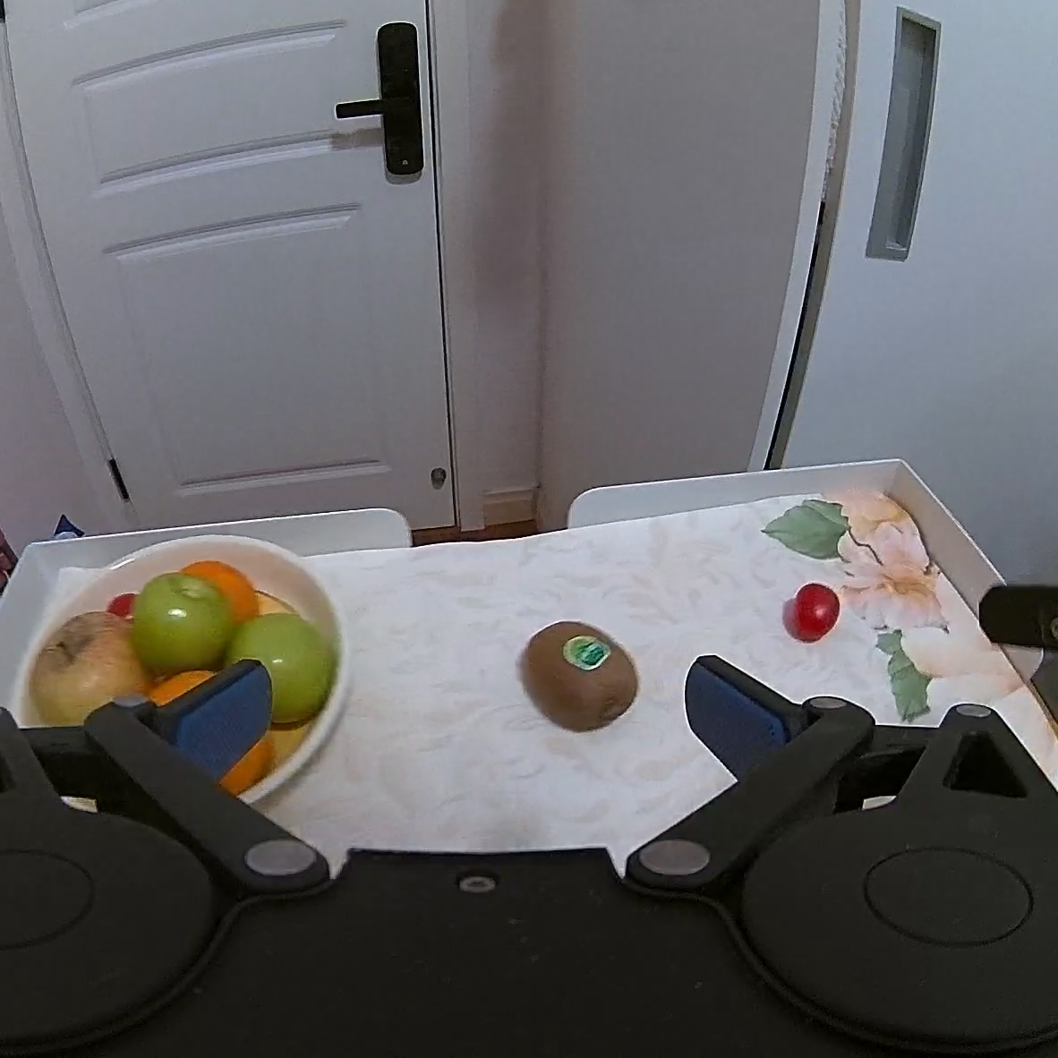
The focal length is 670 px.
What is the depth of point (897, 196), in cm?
38.7
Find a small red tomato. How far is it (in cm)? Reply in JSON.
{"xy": [812, 611], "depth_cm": 36.0}
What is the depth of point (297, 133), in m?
0.980
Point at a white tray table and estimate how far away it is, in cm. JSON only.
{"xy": [944, 522], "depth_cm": 39.9}
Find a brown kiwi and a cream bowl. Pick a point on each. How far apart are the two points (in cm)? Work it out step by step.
Brown kiwi: pixel (582, 676), depth ≈ 31.8 cm
Cream bowl: pixel (318, 602), depth ≈ 37.0 cm
Offset across the image ≈ 14.4 cm
Depth offset = 37.0 - 31.8 = 5.2 cm
Distance = √(offset across the image² + depth offset²) = √(14.4² + 5.2²) = 15.3 cm
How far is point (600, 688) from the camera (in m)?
0.314
